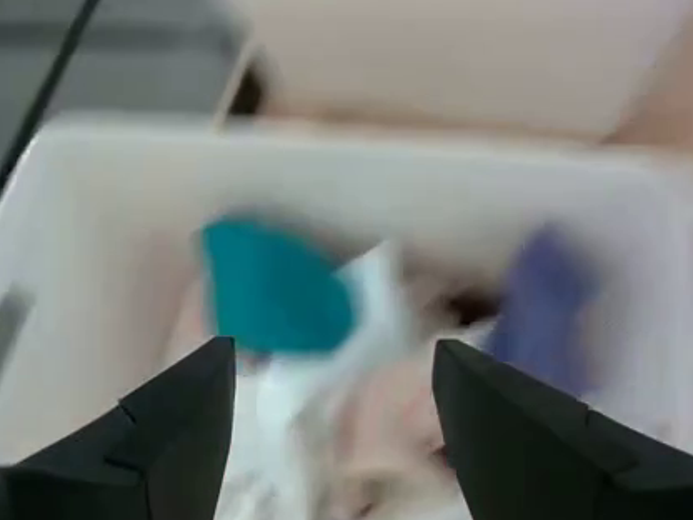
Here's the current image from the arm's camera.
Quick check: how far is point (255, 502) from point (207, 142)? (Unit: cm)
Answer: My estimate is 22 cm.
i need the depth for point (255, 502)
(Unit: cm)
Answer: I'd say 33 cm.
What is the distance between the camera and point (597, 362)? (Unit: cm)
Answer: Estimated at 30 cm.
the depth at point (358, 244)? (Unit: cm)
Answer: Somewhere near 38 cm.
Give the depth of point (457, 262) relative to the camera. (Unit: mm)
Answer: The depth is 370 mm.
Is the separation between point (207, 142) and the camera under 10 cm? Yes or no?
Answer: No
